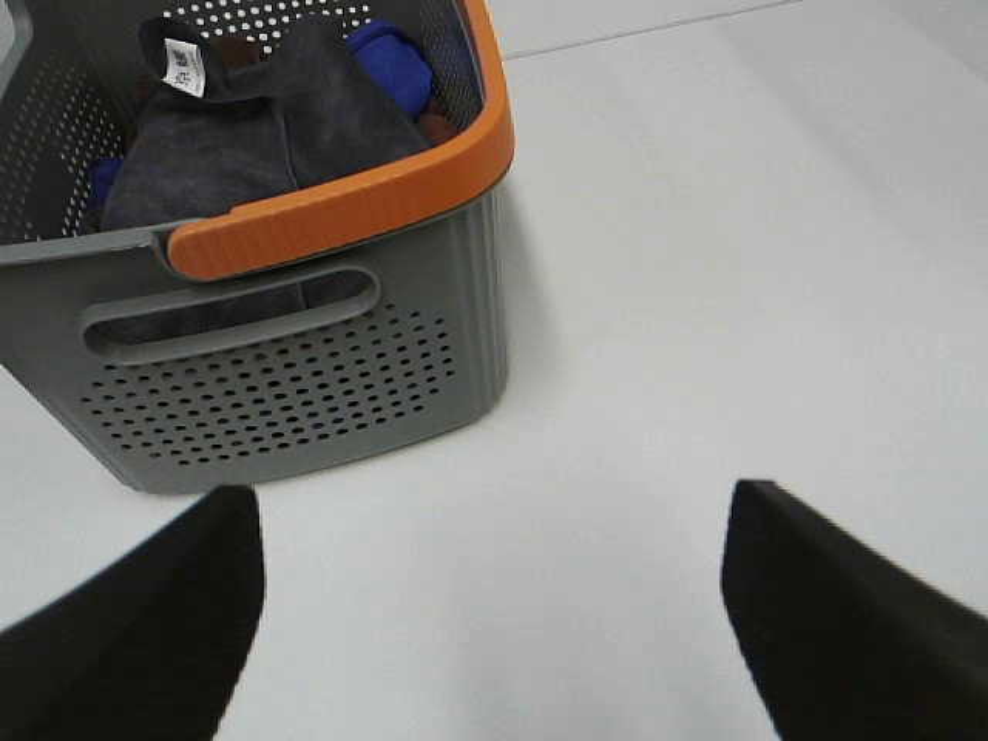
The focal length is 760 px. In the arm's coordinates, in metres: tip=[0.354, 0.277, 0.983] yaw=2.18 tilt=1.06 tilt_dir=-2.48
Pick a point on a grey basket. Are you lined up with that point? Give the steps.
Grey basket: at (311, 394)
Where the gripper would land if it went straight down: below the picture
Error right in the picture ≈ -0.101 m
Error up in the picture ≈ 0.163 m
Picture right, in the arm's axes = (cos(yaw), sin(yaw)) = (cos(2.18), sin(2.18)) = (-0.572, 0.820)
Picture up, in the arm's axes = (-sin(yaw), cos(yaw)) = (-0.820, -0.572)
Move = error right × picture right + error up × picture up = -0.101 × (-0.572, 0.820) + 0.163 × (-0.820, -0.572) = (-0.076, -0.176) m
New position = tip + move = (0.354, 0.277) + (-0.076, -0.176) = (0.278, 0.101) m
Length of the move = √((-0.076)² + (-0.176)²) = 0.192 m
Lined up (within 0.02 m)? 0.192 ≥ 0.02, so no
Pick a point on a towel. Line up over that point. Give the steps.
Towel: at (264, 147)
Where the gripper would land if it went straight down: below the picture
Error right in the picture ≈ -0.157 m
Error up in the picture ≈ 0.353 m
Picture right, in the arm's axes = (cos(yaw), sin(yaw)) = (cos(2.18), sin(2.18)) = (-0.572, 0.820)
Picture up, in the arm's axes = (-sin(yaw), cos(yaw)) = (-0.820, -0.572)
Move = error right × picture right + error up × picture up = -0.157 × (-0.572, 0.820) + 0.353 × (-0.820, -0.572) = (-0.200, -0.331) m
New position = tip + move = (0.354, 0.277) + (-0.200, -0.331) = (0.154, -0.054) m
Length of the move = √((-0.200)² + (-0.331)²) = 0.387 m
Lined up before moving (within 0.02 m)? 0.387 ≥ 0.02, so no
